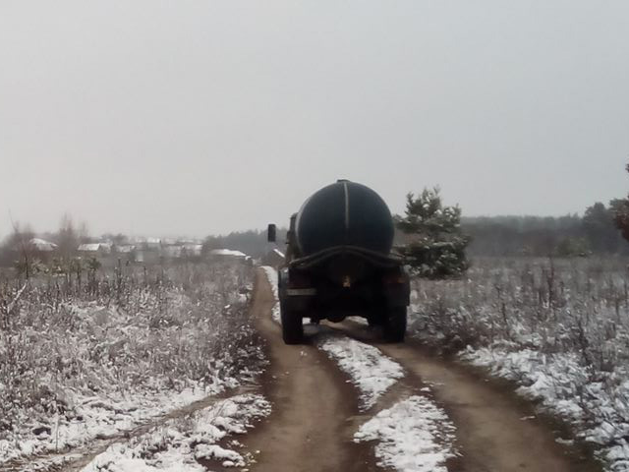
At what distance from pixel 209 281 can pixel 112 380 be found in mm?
24123

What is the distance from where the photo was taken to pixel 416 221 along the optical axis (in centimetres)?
2662

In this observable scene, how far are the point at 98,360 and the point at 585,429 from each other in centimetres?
702

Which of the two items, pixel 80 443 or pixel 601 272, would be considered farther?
pixel 601 272

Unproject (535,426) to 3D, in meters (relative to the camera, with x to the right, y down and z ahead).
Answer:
(2.57, 2.22, 6.97)

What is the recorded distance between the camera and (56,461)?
6.02 metres

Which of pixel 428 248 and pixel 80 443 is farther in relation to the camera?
pixel 428 248

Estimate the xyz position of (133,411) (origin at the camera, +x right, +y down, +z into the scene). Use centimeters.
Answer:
(-240, 232, 789)

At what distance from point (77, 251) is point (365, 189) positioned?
3785 cm

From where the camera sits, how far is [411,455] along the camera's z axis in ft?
19.9

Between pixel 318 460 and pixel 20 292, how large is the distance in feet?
26.3

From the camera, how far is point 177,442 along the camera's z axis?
21.2 feet

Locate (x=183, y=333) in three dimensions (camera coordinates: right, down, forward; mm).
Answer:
(-2605, 1942, 11827)

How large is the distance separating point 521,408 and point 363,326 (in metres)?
10.1

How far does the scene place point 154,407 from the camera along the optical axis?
8.09 metres

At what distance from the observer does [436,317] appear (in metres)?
14.1

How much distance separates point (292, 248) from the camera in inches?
670

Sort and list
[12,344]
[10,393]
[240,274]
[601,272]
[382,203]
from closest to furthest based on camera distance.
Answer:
[10,393], [12,344], [382,203], [601,272], [240,274]

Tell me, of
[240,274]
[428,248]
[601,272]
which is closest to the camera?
[601,272]

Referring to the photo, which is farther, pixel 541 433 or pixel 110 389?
pixel 110 389

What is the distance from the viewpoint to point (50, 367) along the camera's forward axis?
28.7 feet

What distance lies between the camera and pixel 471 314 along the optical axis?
1269 centimetres

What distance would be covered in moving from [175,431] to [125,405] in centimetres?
157
